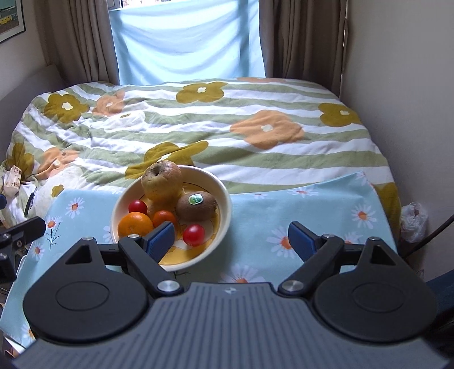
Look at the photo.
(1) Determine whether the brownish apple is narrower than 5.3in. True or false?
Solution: true
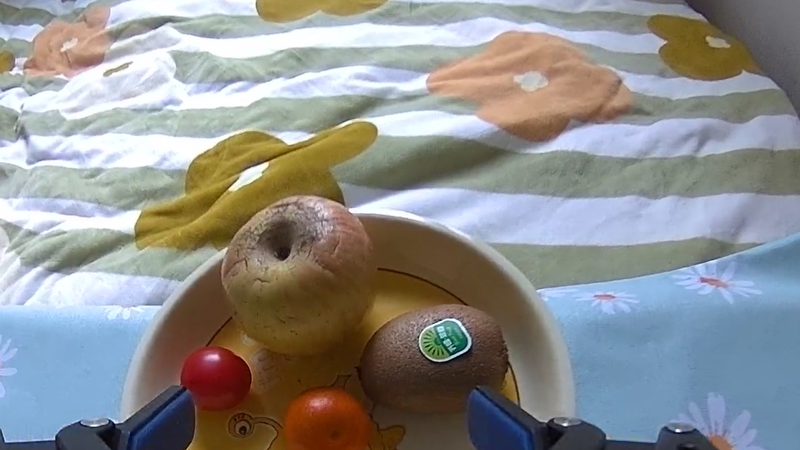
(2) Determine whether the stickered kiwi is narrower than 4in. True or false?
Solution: true
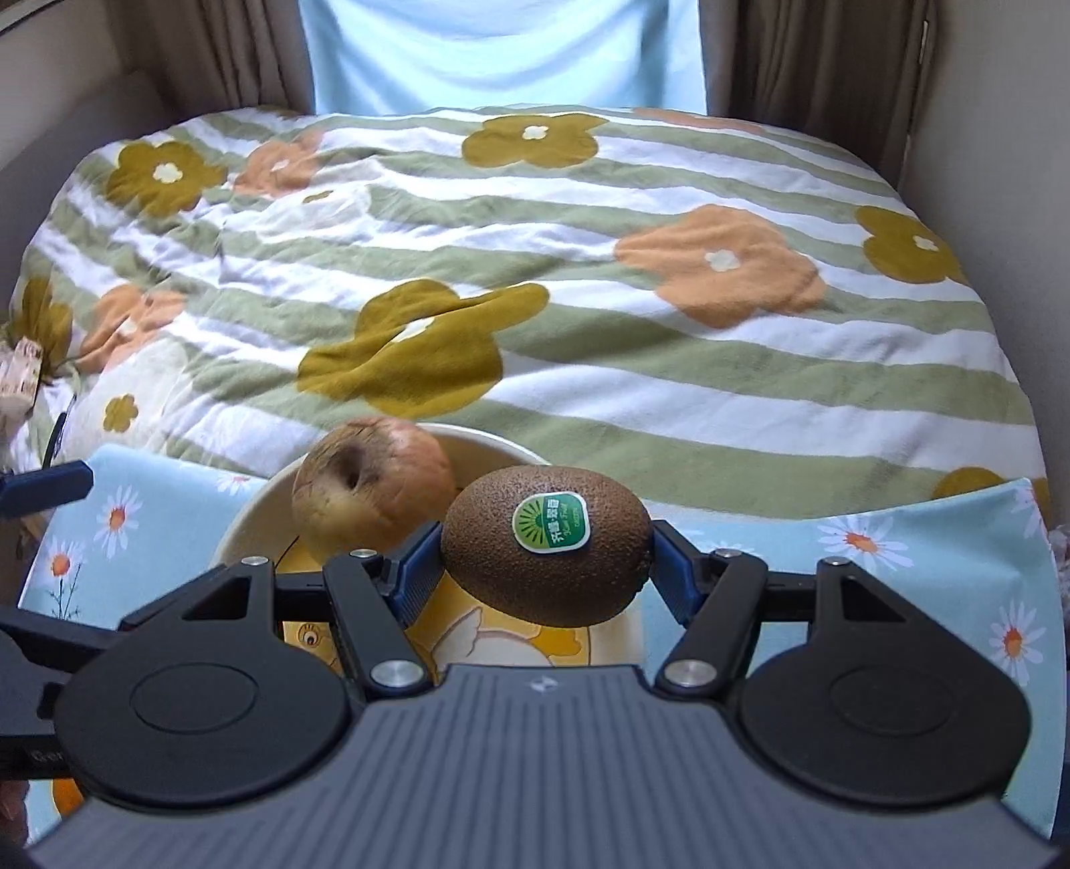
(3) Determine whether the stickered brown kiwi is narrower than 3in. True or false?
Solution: true
